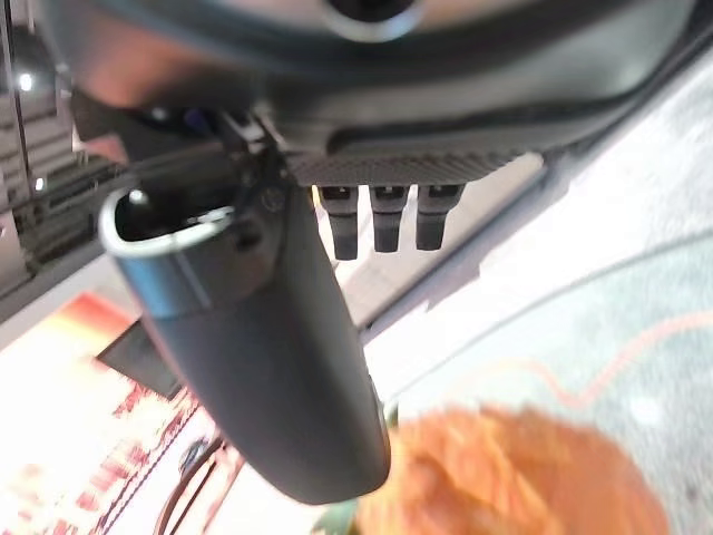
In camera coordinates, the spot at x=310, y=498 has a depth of 0.083 metres.
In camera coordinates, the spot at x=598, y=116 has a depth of 0.050 metres.
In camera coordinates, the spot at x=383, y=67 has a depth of 0.044 metres.
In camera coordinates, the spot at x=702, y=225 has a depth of 0.286 metres.
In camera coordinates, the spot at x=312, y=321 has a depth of 0.063 metres.
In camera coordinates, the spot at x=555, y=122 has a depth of 0.050 metres.
